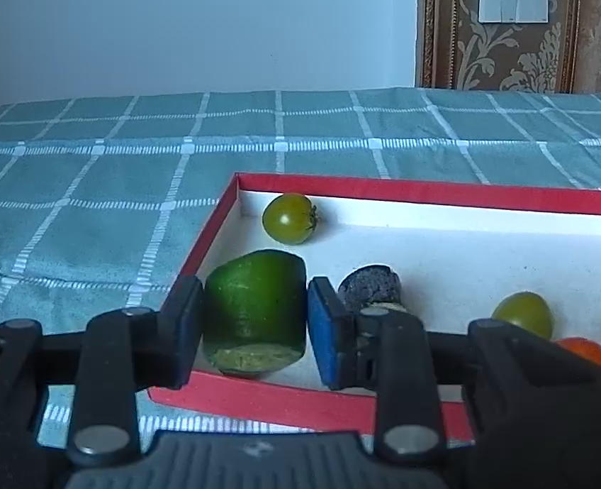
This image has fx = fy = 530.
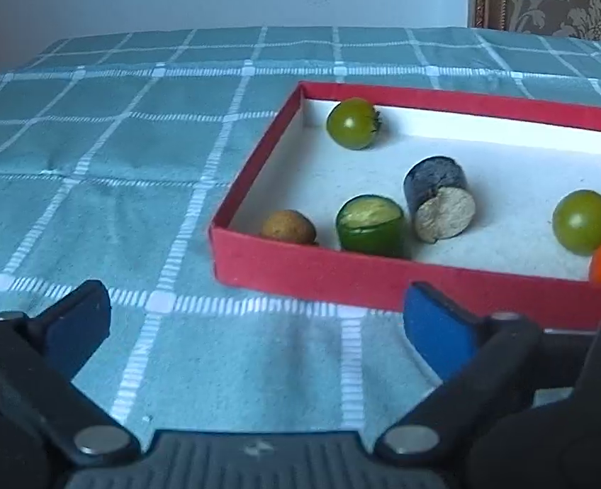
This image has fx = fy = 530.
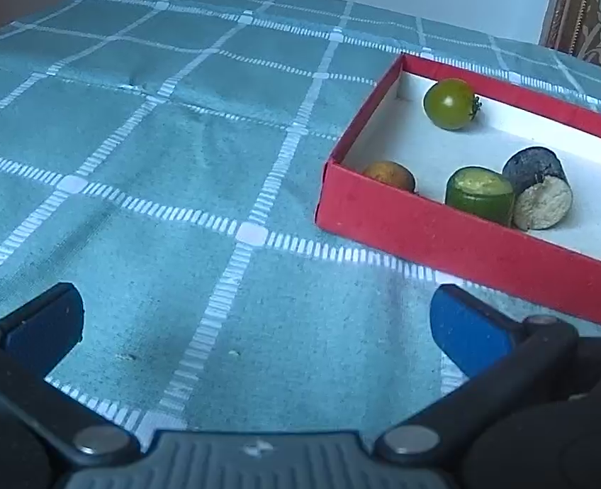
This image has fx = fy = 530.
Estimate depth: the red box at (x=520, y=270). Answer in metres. 0.212 m.
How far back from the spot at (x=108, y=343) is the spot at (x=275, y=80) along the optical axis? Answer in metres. 0.202 m.
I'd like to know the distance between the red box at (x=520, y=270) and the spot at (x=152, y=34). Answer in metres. 0.360 m.
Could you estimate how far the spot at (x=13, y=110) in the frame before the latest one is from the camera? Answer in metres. 0.440 m.
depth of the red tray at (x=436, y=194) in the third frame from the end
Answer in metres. 0.369 m.
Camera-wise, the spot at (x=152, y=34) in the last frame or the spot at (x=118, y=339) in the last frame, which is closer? The spot at (x=118, y=339) in the last frame.
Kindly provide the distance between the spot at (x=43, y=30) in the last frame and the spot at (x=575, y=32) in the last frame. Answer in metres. 0.834 m.
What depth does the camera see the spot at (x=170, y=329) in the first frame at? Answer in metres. 0.103 m.
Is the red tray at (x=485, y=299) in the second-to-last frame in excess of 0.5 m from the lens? No.
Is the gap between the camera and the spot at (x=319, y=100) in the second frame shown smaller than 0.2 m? No.
